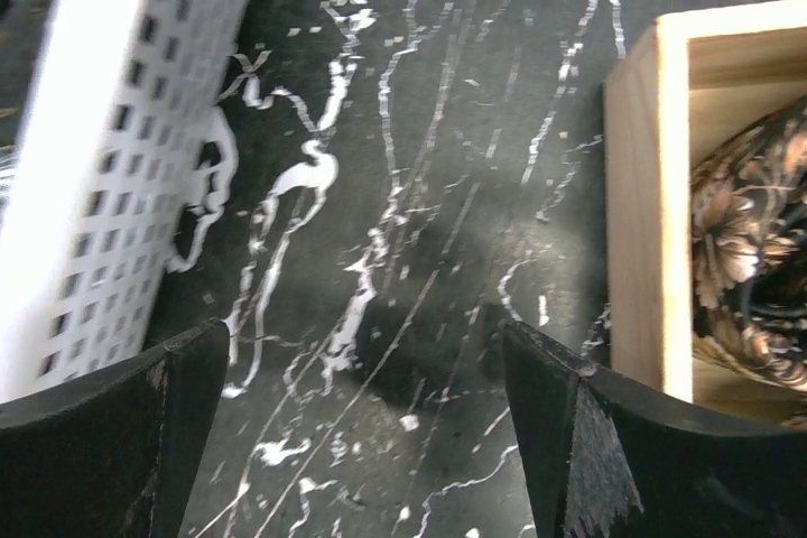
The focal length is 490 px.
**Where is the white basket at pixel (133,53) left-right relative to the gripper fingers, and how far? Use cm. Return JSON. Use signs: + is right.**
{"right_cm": -5}

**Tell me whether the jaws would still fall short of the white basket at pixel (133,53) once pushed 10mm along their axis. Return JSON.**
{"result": true}

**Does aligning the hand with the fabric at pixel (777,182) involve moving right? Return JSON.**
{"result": true}

